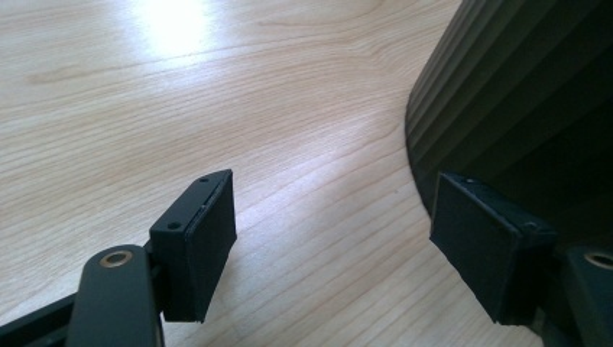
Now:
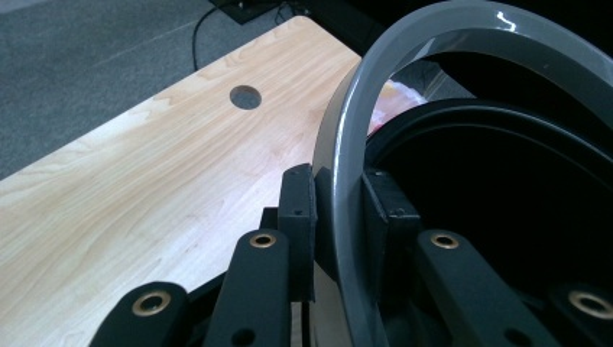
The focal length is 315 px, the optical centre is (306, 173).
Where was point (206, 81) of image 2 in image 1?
out of view
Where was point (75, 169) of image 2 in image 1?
out of view
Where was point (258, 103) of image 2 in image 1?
out of view
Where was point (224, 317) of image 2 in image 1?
on the gripper
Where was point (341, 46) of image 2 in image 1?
out of view
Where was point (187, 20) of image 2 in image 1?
out of view
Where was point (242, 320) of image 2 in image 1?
on the gripper
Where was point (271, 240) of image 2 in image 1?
on the gripper
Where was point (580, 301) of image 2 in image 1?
on the gripper
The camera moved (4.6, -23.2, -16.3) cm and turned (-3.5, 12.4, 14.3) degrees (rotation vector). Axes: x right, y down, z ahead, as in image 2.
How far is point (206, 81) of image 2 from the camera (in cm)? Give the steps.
Same point in image 1: out of view, so can't triangulate
Depth ≈ 48.8 cm
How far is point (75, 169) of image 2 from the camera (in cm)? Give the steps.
Same point in image 1: out of view, so can't triangulate
Depth ≈ 37.4 cm
